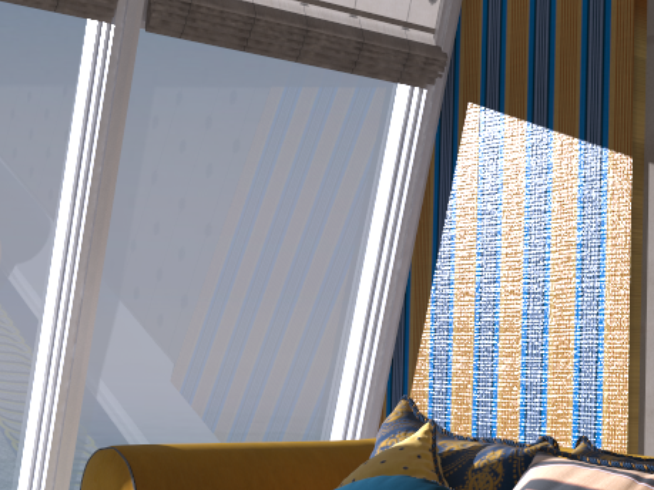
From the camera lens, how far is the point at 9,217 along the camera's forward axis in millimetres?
26952

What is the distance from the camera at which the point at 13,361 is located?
26.8 m

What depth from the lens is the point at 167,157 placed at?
28.9 metres

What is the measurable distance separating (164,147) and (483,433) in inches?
965

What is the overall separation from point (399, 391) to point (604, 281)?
1.15 meters

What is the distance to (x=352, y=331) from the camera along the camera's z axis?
1396cm

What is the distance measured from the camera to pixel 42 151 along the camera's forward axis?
27.4 m

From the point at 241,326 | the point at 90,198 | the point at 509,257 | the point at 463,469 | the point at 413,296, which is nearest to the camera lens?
the point at 463,469

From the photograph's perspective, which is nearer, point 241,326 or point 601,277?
point 601,277

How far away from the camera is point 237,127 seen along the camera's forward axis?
2965 centimetres

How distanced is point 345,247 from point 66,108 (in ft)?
24.0

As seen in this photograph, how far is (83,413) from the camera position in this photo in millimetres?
27613

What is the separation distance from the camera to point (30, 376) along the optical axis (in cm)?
2703

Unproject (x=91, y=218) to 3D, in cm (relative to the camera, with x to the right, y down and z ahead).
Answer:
(-81, -9, 437)

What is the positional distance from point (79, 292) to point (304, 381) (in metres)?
25.7

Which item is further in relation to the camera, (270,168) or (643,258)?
(270,168)

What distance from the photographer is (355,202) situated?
30.5 m

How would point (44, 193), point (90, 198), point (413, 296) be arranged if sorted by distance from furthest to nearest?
point (44, 193) > point (413, 296) > point (90, 198)

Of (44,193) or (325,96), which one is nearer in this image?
(44,193)

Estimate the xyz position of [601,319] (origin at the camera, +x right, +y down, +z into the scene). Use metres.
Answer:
(0.97, 0.27, 4.47)

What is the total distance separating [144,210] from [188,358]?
3529mm

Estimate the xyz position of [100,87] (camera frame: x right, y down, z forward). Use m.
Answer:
(-0.77, -0.53, 4.33)

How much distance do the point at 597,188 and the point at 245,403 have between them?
83.1 ft
